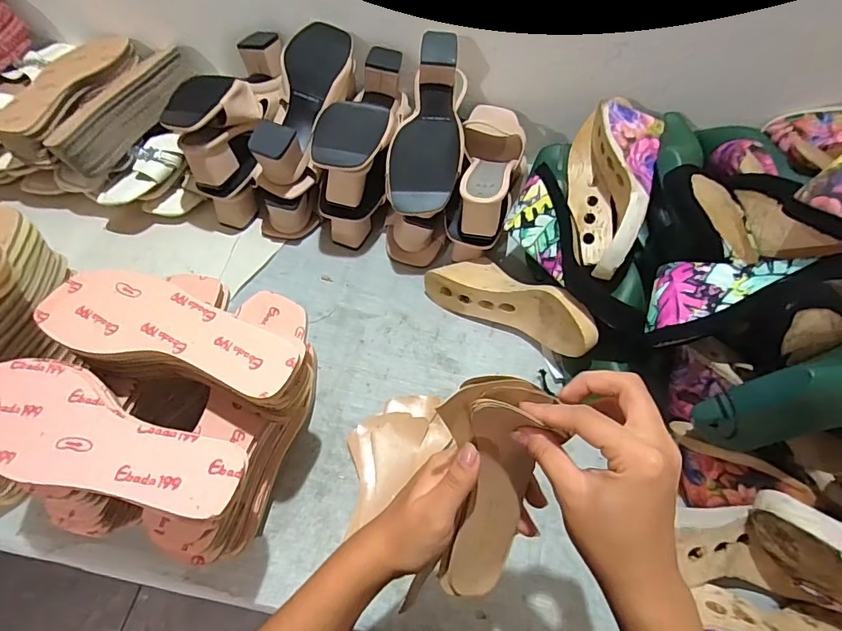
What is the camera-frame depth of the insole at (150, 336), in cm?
42.6
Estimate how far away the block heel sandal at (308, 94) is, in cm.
65.2
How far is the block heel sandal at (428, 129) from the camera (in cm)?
62.5
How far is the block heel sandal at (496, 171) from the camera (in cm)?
64.8
